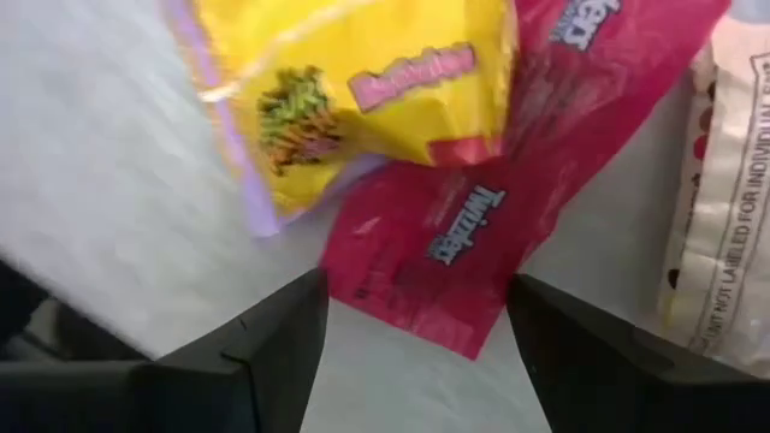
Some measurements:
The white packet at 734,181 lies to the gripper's right.
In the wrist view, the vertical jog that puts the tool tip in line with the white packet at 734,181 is 4 centimeters up.
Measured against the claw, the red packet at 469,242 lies right.
